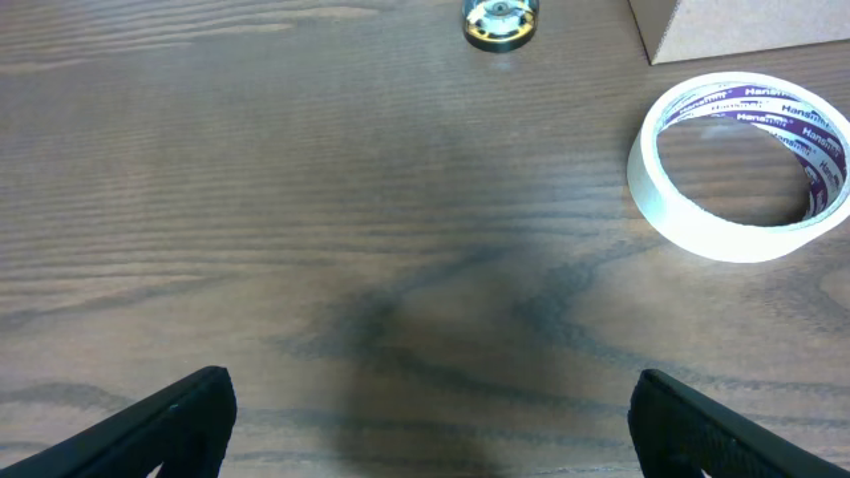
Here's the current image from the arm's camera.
1. hmm, the white tape roll near (765,101)... left of my hand or right? Reply in plain English.
Relative to my fingers, the white tape roll near (765,101) is on my right.
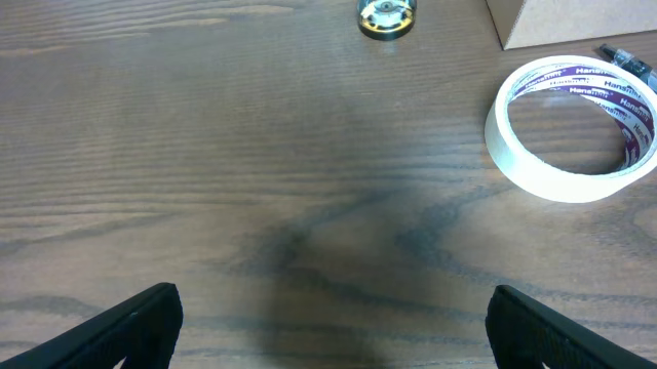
2. hmm, the pen near (621,57)... left of my hand or right? Reply in plain English.
Relative to my fingers, the pen near (621,57) is on my right.
